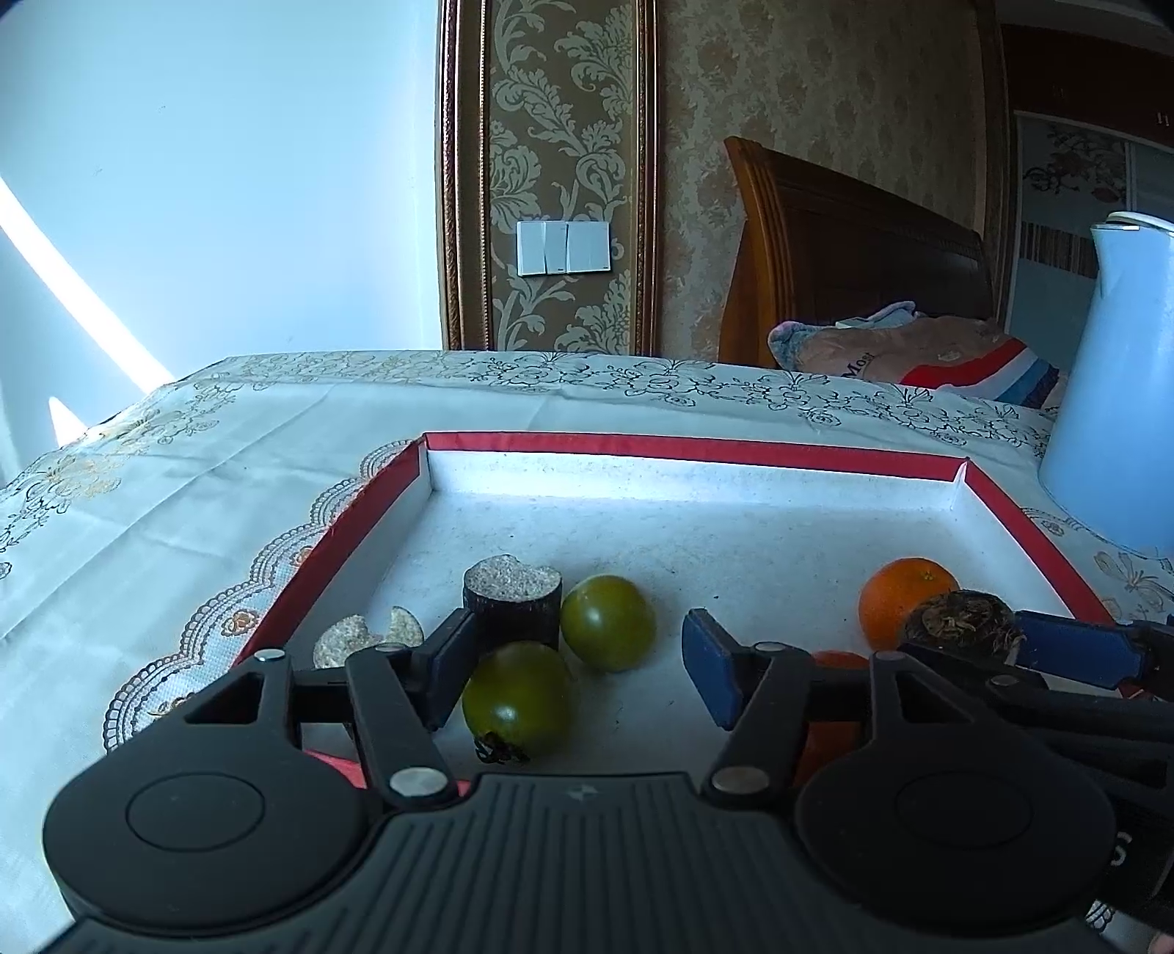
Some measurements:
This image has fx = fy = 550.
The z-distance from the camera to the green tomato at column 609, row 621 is 174 mm.
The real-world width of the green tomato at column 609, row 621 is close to 33 mm.
